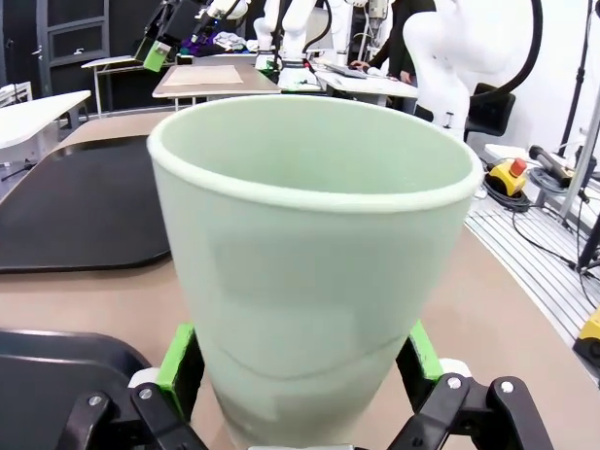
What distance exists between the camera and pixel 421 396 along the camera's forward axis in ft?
0.32

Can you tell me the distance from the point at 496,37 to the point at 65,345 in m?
0.73

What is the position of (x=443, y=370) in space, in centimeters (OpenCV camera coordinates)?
(4.5, 4.6, 9.8)

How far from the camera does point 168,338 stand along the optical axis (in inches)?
8.41

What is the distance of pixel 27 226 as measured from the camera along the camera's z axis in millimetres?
304

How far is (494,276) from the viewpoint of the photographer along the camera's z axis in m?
0.29

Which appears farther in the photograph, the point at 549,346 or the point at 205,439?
the point at 549,346

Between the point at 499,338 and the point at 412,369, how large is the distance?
169 millimetres

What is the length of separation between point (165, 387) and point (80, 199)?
0.35 metres

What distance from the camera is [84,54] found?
3452 mm

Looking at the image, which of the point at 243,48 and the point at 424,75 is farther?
the point at 243,48

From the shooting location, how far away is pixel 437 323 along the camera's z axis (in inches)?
9.49

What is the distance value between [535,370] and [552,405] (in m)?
0.03

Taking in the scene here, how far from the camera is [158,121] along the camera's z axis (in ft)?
2.19

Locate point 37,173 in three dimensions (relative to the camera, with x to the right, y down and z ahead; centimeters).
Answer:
(-39.6, -8.0, 42.4)

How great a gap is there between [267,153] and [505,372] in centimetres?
21.4

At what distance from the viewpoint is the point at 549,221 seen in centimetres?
72.5

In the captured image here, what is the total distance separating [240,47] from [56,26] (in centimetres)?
248.3

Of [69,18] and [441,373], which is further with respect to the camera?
[69,18]

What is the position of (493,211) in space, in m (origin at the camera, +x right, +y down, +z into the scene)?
(0.440, -0.032, 0.719)

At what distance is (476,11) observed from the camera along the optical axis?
19.63 inches

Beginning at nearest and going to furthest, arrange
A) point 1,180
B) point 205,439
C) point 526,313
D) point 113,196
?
1. point 205,439
2. point 526,313
3. point 113,196
4. point 1,180

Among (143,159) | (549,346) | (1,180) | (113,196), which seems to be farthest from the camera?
(1,180)
